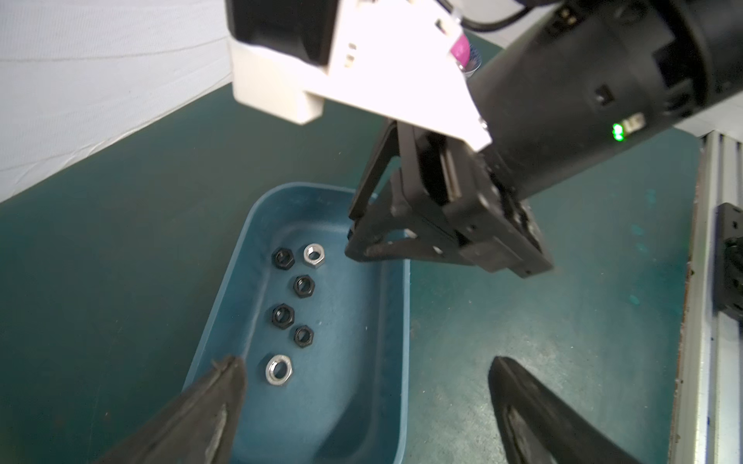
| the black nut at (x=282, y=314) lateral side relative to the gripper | left |
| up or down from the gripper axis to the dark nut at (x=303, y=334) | down |
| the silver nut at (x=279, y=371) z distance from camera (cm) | 25.7 |
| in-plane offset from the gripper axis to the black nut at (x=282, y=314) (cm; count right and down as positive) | (-9.1, 11.9) |
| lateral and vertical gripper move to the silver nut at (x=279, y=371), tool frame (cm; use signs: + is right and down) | (-8.6, 14.9) |
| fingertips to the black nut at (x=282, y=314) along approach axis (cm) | 14.7 |
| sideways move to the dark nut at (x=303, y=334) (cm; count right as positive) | -6.8 |
